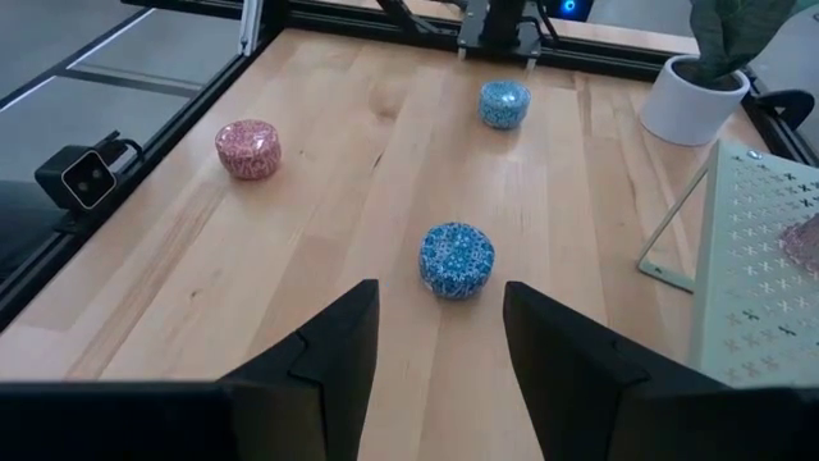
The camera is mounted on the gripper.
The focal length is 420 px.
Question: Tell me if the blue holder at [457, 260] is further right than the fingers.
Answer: Yes.

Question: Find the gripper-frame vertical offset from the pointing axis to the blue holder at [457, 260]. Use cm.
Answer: Down 8.7 cm.

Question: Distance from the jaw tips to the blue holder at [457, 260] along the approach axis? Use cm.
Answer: 21.0 cm.

